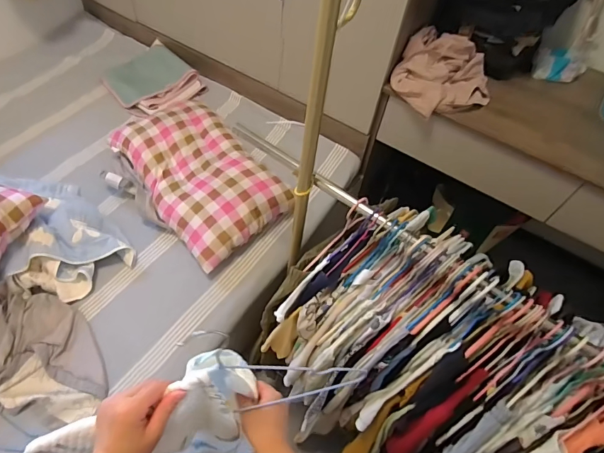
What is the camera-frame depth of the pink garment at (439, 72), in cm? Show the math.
Edges: (390, 78), (487, 78)
True size across the line of sight ≈ 27.7 cm
Apparent size = 487 - 390 = 97 px
Focal length ≈ 400 px
Distance = focal length × true size / apparent size = 400 × 27.7 / 97 = 114.2 cm
